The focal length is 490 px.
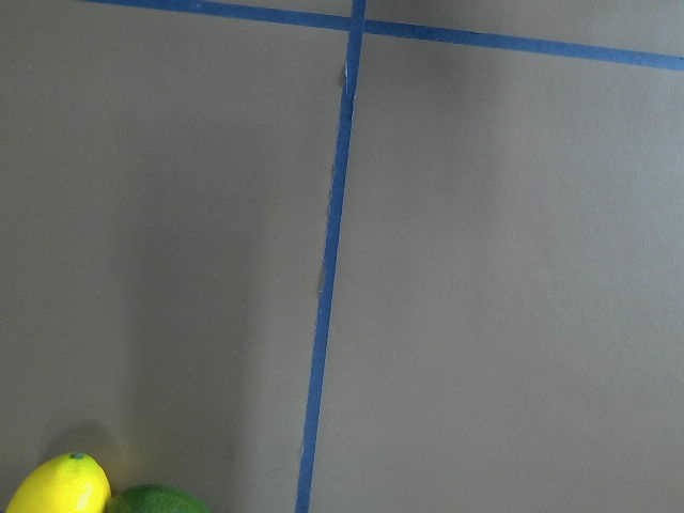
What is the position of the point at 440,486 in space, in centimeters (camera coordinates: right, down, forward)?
(7.4, 17.6, 37.5)

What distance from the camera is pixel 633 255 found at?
1.233 ft

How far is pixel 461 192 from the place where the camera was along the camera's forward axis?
37.3 centimetres

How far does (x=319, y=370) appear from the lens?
1.222ft

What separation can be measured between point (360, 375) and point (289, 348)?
58mm

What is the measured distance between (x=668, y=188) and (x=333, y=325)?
0.902 ft

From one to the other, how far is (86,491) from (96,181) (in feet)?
0.71

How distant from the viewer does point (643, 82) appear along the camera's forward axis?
0.37 m

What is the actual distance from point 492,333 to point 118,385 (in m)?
0.28

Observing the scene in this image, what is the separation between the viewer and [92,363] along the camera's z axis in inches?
14.55

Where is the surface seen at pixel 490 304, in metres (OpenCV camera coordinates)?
(0.111, 0.037, 0.374)

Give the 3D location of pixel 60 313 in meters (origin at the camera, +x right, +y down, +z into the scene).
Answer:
(-0.211, 0.044, 0.369)

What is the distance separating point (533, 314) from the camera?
37.5 cm

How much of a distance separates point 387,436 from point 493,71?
0.942 feet

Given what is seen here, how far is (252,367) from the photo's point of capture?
1.219ft

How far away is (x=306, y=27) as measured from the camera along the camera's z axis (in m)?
0.37

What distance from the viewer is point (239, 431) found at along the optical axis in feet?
1.22
